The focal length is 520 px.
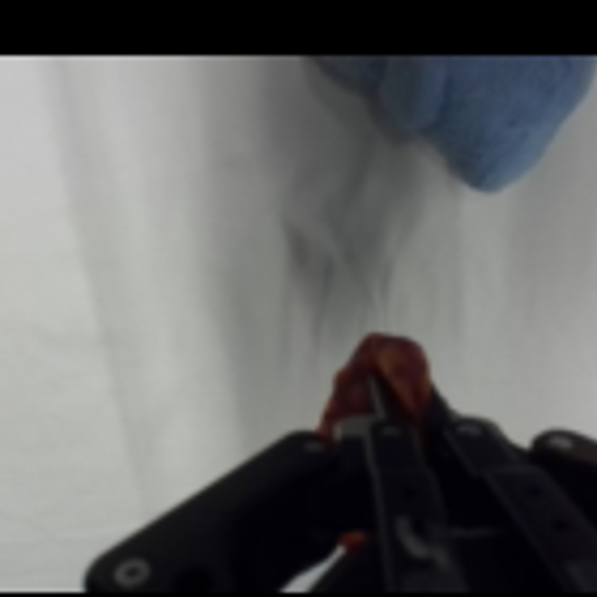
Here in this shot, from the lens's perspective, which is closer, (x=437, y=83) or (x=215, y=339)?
(x=437, y=83)

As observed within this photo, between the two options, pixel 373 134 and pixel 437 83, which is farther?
pixel 373 134

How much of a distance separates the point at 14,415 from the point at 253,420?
6.11 inches

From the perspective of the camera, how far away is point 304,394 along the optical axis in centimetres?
32.6

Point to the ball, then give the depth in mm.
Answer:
[385,381], 140 mm

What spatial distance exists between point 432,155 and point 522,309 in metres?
0.107

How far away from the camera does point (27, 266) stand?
311mm

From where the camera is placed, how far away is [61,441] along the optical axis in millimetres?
340

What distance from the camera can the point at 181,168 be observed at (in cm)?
29.4

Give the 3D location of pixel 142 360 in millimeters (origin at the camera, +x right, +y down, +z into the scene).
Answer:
(-97, 39, 324)

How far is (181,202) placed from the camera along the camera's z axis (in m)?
0.299

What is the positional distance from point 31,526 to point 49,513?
0.018m

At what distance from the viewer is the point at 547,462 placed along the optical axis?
107mm

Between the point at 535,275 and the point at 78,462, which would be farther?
the point at 78,462

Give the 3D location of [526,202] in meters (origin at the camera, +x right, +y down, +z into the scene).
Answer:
(0.129, -0.054, 0.292)

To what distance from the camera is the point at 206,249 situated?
0.305 metres

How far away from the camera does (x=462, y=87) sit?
0.225 metres

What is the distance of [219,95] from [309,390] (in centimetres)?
17.9
